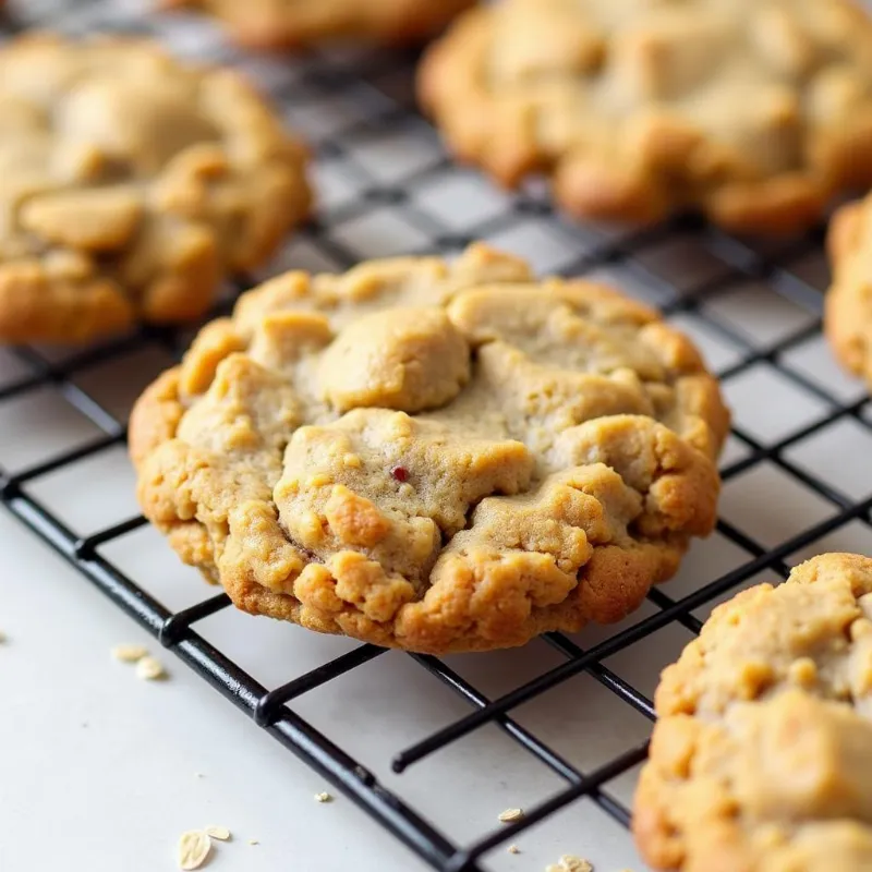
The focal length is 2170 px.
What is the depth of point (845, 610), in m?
0.26
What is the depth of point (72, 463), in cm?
32.4
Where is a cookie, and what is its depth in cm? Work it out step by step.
Pixel: (435, 450)
Opposite edges: (134, 455), (718, 446)
Size in pixels = sqrt((718 - 134)^2 + (455 - 446)^2) = 584 px
Actual size: about 7.8 cm
Depth = focal length * actual size / size in pixels = 2170 * 7.8 / 584 = 29.0 cm
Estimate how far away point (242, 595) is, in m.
0.28
